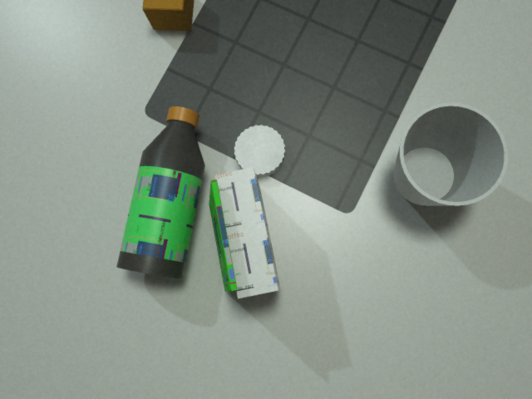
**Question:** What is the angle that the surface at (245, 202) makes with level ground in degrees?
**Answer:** 0°

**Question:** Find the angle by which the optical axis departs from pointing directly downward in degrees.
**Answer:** 10°

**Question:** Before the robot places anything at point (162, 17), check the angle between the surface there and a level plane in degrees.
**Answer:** 90°

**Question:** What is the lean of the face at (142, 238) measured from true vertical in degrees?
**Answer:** 82°

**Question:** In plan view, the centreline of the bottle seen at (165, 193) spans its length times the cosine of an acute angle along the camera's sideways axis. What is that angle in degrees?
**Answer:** 80°

